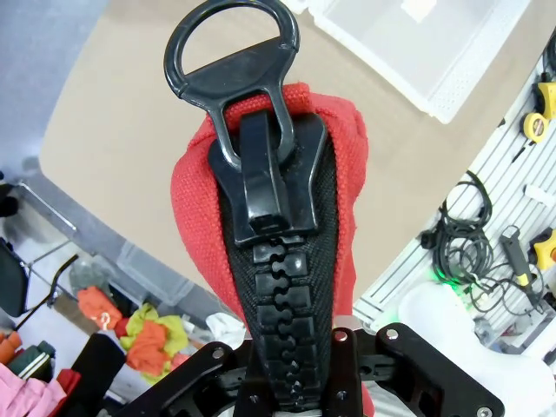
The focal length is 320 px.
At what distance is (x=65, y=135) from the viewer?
417 millimetres

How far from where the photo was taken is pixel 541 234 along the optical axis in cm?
60.6

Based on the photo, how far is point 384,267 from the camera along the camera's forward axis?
1.602ft

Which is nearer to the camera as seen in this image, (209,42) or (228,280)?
(228,280)

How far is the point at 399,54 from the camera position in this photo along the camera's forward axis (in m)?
0.373

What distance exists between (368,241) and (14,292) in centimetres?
167.4

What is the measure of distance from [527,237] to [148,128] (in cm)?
85.2

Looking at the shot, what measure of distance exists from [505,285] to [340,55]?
67.3cm

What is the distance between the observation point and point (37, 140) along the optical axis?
4.311 feet

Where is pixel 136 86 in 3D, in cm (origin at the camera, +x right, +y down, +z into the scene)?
(-20.5, -18.2, 39.5)

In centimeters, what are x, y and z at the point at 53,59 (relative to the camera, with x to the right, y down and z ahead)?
(-115.7, -78.7, 117.3)

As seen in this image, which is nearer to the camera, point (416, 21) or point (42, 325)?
point (416, 21)

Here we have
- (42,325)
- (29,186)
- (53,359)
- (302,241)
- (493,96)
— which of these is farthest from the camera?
(42,325)

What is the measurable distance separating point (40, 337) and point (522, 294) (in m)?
2.812

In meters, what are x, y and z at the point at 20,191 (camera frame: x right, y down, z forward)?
(-1.509, -0.129, 1.388)

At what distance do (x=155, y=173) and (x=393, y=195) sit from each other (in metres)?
0.354

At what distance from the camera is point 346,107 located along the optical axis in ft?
0.355

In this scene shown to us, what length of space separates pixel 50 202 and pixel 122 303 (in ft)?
2.287

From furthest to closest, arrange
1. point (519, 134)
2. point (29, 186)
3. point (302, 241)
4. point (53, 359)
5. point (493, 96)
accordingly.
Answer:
1. point (29, 186)
2. point (53, 359)
3. point (519, 134)
4. point (493, 96)
5. point (302, 241)

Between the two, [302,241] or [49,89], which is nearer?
[302,241]

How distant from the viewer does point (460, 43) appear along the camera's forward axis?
0.364m

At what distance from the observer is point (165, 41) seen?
1.224 feet

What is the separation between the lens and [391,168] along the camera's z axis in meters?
0.434
